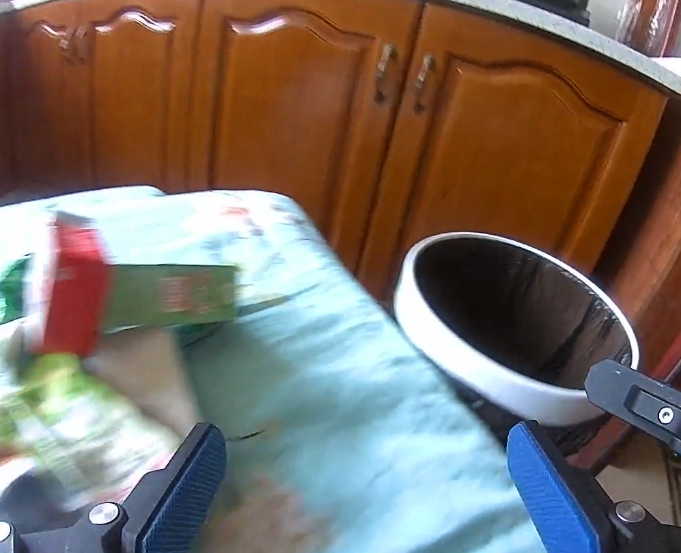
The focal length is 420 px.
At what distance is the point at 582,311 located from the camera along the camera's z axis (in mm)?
354

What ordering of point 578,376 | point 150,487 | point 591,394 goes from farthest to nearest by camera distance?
point 578,376 > point 591,394 > point 150,487

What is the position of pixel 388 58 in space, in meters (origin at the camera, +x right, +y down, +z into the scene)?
(0.078, -0.381, 0.663)

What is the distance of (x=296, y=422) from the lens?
0.697ft

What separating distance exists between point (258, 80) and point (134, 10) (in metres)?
0.394

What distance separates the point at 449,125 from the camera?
69.3 cm

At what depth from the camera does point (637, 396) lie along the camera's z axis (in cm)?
12.5

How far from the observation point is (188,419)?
6.87 inches

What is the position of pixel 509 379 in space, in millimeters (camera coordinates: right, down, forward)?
(100, 60, 231)

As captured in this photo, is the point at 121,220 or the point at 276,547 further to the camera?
the point at 121,220

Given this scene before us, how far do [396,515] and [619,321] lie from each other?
0.267m

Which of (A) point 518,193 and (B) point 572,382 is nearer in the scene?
(B) point 572,382

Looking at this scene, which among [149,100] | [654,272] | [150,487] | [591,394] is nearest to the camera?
[150,487]

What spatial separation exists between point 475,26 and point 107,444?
0.725m

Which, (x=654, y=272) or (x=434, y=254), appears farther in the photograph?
(x=654, y=272)

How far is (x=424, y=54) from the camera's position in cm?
64.1

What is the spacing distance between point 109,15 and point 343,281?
980mm

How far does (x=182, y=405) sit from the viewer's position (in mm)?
180

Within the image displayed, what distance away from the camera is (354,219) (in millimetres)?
850

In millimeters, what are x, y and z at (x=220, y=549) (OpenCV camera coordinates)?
(-54, 116, 149)

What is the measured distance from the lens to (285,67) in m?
0.733

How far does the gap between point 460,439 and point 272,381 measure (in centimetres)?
11.0

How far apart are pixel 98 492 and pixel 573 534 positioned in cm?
17.2
